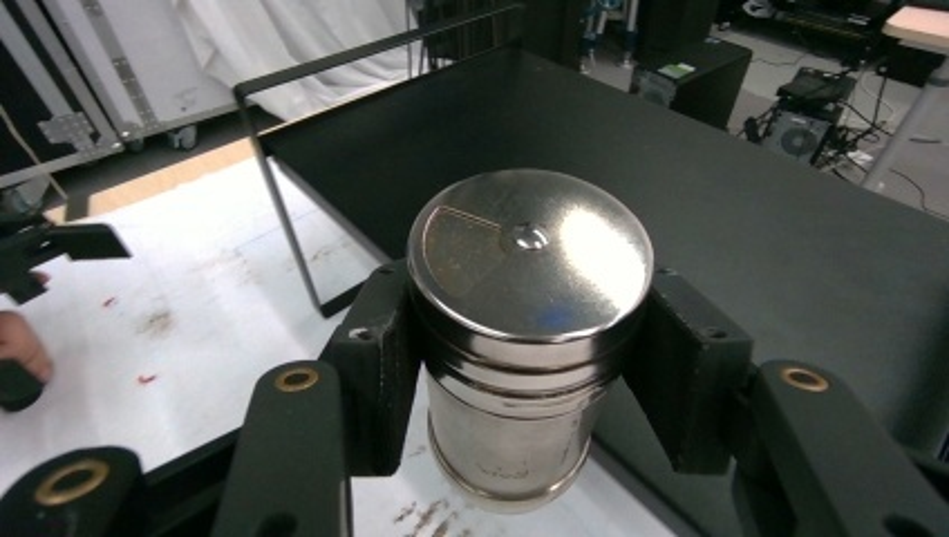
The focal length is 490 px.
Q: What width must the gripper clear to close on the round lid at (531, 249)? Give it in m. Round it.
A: About 0.04 m.
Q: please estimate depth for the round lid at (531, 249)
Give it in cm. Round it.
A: About 7 cm.
